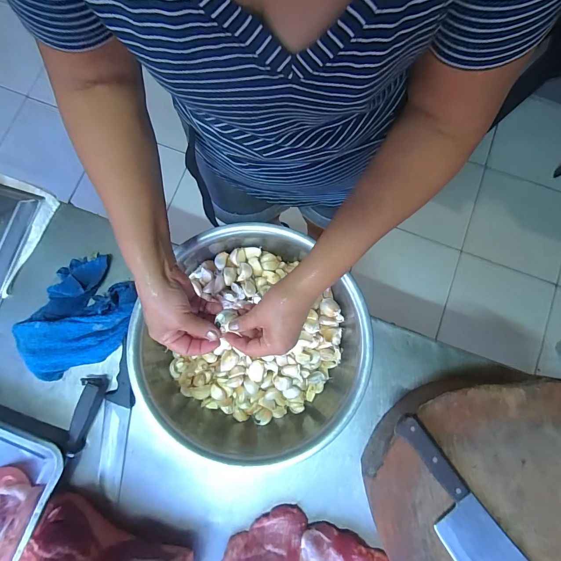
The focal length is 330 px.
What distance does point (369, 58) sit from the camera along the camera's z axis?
219 mm

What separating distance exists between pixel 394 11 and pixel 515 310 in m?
1.43

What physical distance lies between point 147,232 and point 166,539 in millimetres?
547

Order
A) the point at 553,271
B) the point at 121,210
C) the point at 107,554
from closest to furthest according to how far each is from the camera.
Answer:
the point at 121,210
the point at 107,554
the point at 553,271

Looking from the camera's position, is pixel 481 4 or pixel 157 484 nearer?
pixel 481 4

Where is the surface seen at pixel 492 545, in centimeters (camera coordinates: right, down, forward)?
(31.4, 39.4, 48.9)

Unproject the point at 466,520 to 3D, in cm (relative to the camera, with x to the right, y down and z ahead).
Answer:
(27.9, 36.0, 49.3)

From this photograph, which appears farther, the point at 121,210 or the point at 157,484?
the point at 157,484

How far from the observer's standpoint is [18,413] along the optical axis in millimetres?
603

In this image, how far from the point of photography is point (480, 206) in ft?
4.65

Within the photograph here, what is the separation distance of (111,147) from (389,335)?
54.6 centimetres

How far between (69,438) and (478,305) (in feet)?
4.48

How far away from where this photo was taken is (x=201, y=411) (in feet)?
1.94

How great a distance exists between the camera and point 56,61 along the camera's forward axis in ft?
1.05

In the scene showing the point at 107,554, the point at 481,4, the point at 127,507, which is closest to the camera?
the point at 481,4

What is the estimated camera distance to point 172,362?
57.9 cm

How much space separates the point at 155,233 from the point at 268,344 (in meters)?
0.19

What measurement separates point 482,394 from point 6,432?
0.82 metres

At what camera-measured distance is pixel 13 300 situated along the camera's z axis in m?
0.64

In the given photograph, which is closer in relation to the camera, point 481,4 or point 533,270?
point 481,4

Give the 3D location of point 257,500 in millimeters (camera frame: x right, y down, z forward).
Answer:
(-41, 395, 593)

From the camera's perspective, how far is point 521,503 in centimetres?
50.2

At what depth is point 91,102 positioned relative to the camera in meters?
0.34
